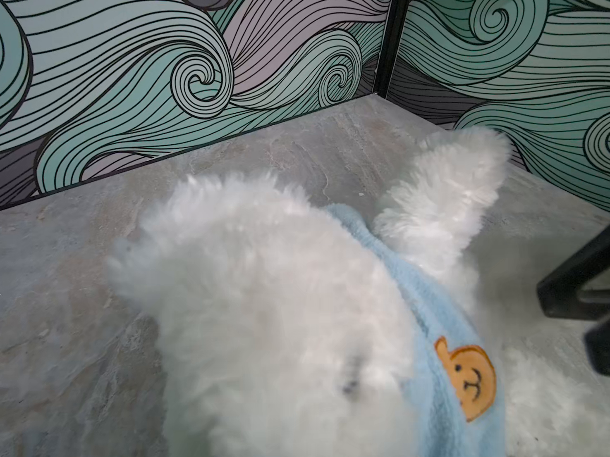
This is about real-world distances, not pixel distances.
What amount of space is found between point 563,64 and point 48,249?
83.6 centimetres

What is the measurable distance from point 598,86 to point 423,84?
326mm

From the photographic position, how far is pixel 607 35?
0.440m

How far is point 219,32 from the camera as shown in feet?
1.568

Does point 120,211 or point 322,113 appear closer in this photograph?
point 120,211

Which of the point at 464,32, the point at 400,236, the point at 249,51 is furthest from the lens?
the point at 464,32

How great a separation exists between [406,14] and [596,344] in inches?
31.04

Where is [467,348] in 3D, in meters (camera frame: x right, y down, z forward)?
(0.072, 0.050, 0.120)

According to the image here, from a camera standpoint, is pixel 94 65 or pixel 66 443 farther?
pixel 94 65

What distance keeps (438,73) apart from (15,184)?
81.9 centimetres

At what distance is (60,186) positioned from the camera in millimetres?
440

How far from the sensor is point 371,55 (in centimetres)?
72.1

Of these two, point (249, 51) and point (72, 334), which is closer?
point (72, 334)

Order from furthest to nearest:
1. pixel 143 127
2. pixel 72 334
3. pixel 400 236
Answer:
pixel 143 127, pixel 72 334, pixel 400 236

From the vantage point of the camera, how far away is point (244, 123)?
587 millimetres

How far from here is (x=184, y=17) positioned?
1.440ft

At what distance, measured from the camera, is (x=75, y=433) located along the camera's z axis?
0.728ft

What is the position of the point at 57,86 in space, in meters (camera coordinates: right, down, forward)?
(-0.331, -0.178, 0.388)

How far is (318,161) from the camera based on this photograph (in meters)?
0.500

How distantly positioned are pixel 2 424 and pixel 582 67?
0.864 metres

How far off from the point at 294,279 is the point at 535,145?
0.708 metres

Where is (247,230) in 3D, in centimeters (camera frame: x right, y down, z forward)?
(-1.6, 0.1, 7.8)

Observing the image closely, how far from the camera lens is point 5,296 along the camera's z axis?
298mm
